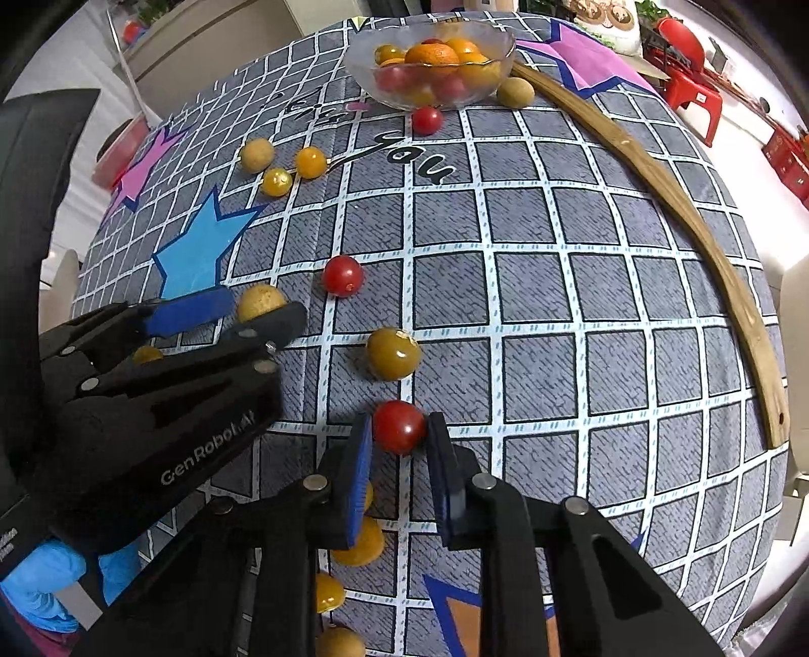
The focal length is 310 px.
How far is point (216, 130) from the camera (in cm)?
25.1
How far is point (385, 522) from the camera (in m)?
0.121
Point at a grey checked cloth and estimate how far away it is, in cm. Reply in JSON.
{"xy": [556, 303], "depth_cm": 12.8}
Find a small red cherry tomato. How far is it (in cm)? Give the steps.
Pixel: (398, 426)
Opposite edges: (395, 455), (400, 400)
Size in pixels = sqrt((400 - 395)^2 + (455 - 400)^2) = 55 px
Physical size ≈ 2.2 cm
Depth = focal length * physical size / size in pixels = 310 * 2.2 / 55 = 12.4 cm
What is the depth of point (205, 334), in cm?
16.9
